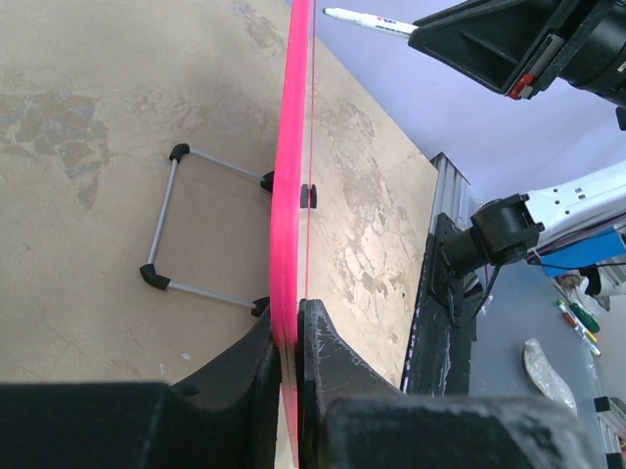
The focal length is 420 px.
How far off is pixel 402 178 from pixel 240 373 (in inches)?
26.50

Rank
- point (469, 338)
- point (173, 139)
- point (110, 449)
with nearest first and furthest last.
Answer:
point (110, 449) < point (173, 139) < point (469, 338)

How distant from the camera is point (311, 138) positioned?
58.6 centimetres

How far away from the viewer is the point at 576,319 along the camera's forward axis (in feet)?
2.988

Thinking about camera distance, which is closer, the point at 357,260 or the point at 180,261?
the point at 180,261

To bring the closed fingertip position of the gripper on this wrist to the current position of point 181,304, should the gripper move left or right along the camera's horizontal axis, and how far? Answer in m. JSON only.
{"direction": "left", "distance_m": 0.103}

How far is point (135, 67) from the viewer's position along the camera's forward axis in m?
0.429

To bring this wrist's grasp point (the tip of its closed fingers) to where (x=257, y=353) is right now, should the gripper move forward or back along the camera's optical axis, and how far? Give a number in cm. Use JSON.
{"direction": "back", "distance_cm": 5.5}

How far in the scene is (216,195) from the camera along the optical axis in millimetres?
425

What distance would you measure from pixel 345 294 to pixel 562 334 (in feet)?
2.059

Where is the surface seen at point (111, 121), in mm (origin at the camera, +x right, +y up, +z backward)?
(-182, 101, -380)

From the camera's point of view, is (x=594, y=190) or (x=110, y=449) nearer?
(x=110, y=449)

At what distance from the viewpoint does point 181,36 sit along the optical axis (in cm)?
50.2

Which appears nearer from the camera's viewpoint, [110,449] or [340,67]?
[110,449]

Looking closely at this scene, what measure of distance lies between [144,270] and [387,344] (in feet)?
0.959

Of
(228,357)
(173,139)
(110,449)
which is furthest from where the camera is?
(173,139)

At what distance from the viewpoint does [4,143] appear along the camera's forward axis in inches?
12.20

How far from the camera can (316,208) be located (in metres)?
0.521

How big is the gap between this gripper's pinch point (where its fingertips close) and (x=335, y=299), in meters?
0.327

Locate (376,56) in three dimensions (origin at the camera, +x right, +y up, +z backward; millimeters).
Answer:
(120, 338, -795)

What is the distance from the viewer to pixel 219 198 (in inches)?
16.75

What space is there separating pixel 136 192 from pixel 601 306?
111.5 centimetres

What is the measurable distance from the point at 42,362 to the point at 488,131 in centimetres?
81.8

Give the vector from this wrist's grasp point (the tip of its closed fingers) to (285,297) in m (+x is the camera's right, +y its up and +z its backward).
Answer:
(-0.002, 0.012, 0.051)

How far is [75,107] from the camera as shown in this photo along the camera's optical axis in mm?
363

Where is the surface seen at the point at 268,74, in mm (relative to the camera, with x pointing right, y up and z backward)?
(-62, 224, -590)

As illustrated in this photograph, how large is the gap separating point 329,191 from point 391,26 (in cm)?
26.8
